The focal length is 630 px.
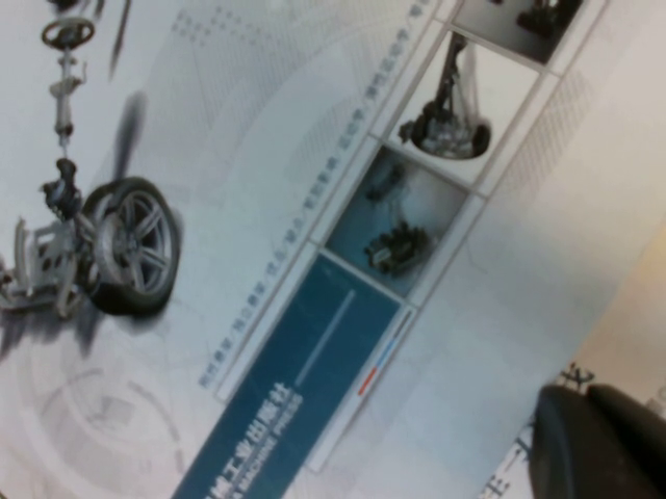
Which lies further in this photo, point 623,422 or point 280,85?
point 280,85

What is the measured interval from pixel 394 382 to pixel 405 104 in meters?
0.057

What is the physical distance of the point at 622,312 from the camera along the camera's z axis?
11.8 cm

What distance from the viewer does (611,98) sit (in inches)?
4.69

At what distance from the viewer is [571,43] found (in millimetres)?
122

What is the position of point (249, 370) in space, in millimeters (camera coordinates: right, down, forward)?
(-18, 24, 139)

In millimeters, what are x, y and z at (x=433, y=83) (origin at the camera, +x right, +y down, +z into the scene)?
(21, -37, 129)

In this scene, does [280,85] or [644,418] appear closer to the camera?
[644,418]

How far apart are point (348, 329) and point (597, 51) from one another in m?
0.072

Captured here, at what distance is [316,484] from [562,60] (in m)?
0.098

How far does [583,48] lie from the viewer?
121 mm

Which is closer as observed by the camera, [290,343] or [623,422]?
[623,422]

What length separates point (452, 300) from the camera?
0.126 m

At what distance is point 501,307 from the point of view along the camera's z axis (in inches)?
4.87

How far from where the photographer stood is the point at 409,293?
0.423ft

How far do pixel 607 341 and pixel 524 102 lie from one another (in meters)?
0.048

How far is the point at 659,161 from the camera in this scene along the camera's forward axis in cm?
11.7

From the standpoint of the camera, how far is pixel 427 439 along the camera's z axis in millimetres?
127

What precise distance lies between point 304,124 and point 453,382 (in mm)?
63

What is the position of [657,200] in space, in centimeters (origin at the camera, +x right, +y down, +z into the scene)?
(6.0, -1.2, 11.6)

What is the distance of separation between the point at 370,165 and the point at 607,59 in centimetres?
4.9
